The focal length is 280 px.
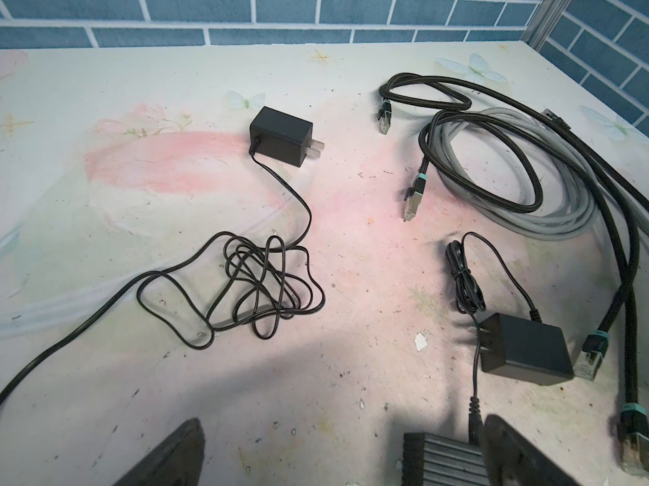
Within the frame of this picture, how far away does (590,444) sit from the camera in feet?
0.556

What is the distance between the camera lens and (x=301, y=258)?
22.2 cm

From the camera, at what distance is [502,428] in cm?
7.6

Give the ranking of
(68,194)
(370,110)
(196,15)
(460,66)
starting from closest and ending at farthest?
(68,194) → (370,110) → (196,15) → (460,66)

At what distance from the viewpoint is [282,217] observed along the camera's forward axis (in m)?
0.243

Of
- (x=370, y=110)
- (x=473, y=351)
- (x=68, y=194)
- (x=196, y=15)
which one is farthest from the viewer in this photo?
(x=196, y=15)

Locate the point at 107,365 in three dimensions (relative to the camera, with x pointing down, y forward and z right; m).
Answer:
(0.067, 0.166, -0.125)

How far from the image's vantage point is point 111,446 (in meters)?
0.145

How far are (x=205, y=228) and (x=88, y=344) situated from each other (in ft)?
0.324

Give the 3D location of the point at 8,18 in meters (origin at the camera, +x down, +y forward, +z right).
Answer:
(-0.217, 0.330, -0.323)

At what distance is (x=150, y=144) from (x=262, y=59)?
0.628 feet

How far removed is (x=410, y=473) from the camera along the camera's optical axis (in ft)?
0.457

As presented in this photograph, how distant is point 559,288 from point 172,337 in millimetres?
315

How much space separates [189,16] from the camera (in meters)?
0.383

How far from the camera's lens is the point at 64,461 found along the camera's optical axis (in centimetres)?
14.0

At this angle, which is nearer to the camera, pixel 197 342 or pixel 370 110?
pixel 197 342

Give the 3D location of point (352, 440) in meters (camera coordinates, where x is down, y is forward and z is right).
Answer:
(0.109, 0.157, 0.017)

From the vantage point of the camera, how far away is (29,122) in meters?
0.267

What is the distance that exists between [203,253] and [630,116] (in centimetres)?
72.8

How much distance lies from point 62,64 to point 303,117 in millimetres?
246

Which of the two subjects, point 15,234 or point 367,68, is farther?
point 367,68

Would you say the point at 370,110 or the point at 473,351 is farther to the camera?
the point at 370,110

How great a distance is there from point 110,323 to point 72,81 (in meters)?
0.258
